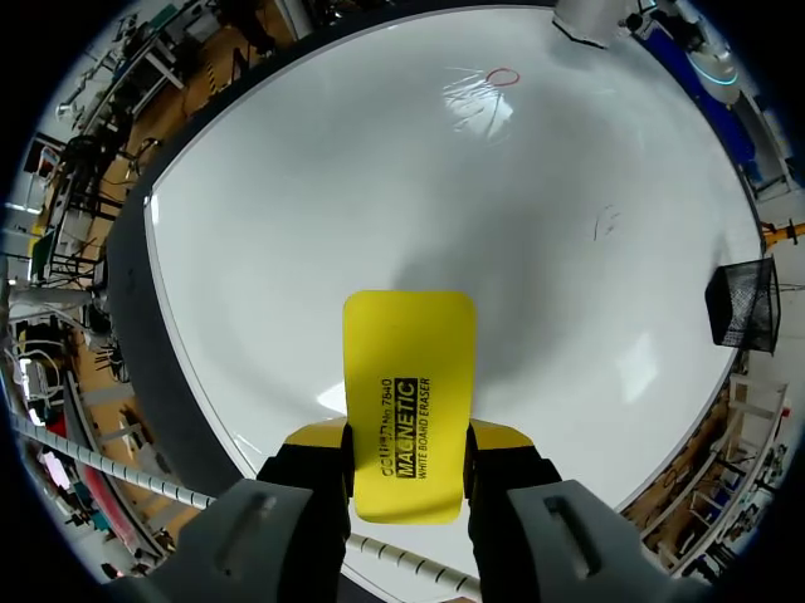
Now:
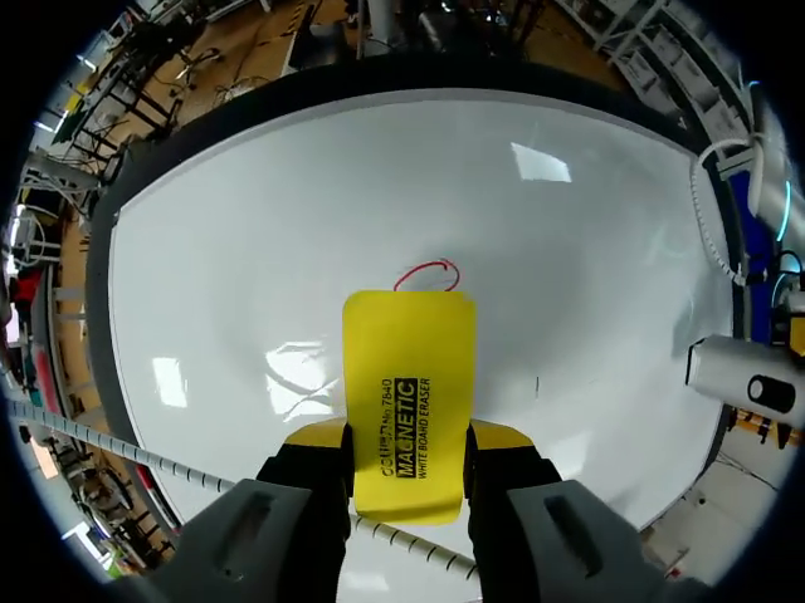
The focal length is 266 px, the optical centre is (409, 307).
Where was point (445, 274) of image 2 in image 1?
[509, 73]
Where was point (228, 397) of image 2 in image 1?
[376, 212]
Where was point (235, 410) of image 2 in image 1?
[391, 221]
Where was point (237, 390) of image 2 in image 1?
[387, 195]
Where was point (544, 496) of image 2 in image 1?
on the gripper
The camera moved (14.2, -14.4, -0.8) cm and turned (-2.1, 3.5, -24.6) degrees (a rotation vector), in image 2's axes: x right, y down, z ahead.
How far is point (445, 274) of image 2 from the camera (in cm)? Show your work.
Match in image 1: (509, 73)
Lens distortion: too large to triangulate
Depth: about 16.7 cm
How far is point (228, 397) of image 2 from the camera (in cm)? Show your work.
Match in image 1: (376, 212)
Lens distortion: too large to triangulate
Depth: about 16.7 cm
